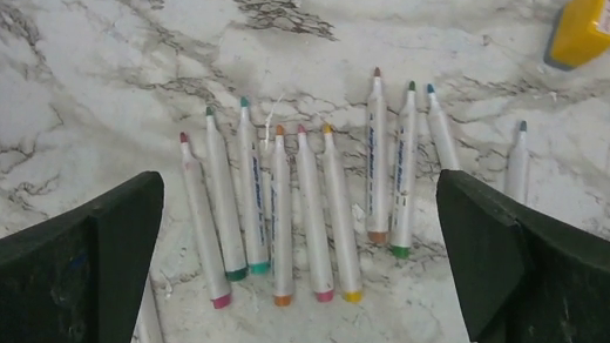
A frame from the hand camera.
sideways move to the marker pen at (x=344, y=233) (cm): right: 2.2
forward reach from fingertips to the marker pen at (x=344, y=233) (cm): 4.8
the thin white pen at (x=320, y=267) observed depth (cm): 28.2
lateral gap from the jaws to the yellow block at (x=591, y=20) (cm): right: 16.4
fingertip plane to the yellow block at (x=591, y=20) (cm): 12.9
the thin white pen at (x=320, y=267) offset left or right of the gripper (cm): right: 0.7
